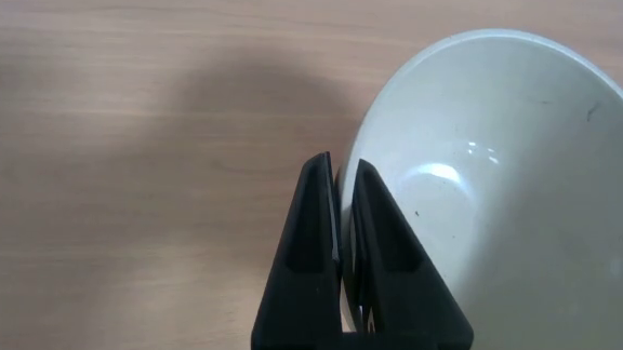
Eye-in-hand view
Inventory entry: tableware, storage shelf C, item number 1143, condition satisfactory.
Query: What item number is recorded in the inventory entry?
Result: The item number recorded in the entry is 1143.
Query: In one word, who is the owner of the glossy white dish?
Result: Unknown
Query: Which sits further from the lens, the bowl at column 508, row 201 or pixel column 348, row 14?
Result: pixel column 348, row 14
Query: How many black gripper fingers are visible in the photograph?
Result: Two fingers
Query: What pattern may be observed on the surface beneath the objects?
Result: Wood grain
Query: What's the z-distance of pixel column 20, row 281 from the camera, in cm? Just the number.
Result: 14.8
